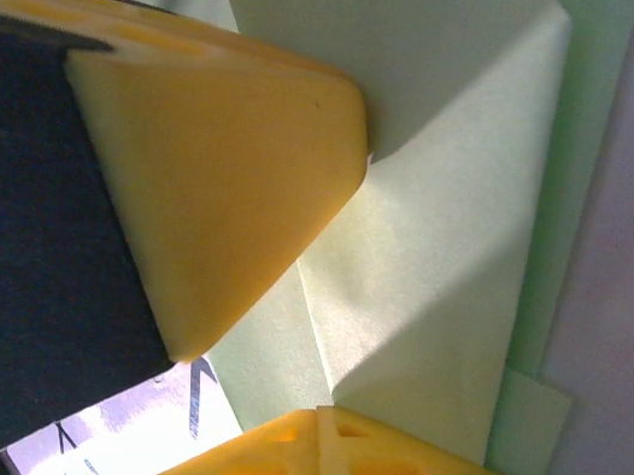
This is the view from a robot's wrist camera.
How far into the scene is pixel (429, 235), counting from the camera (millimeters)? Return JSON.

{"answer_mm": 70}

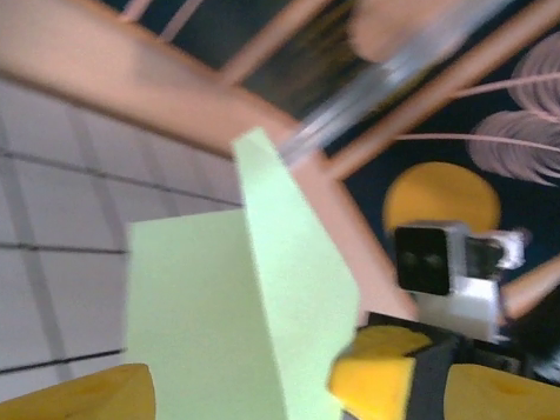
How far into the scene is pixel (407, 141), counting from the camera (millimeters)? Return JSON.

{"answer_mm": 821}

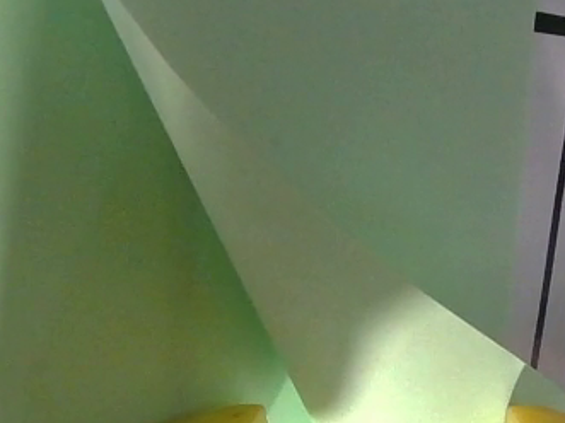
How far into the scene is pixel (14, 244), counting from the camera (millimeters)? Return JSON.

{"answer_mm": 72}

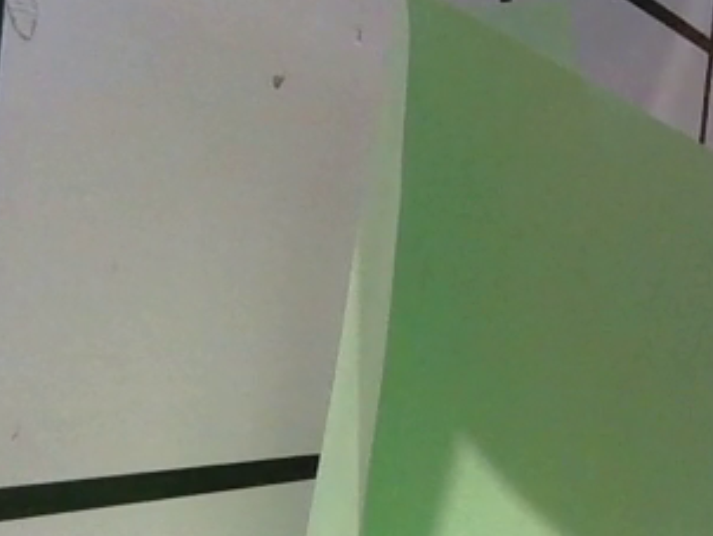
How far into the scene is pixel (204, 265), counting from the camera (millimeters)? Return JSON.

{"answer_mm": 126}

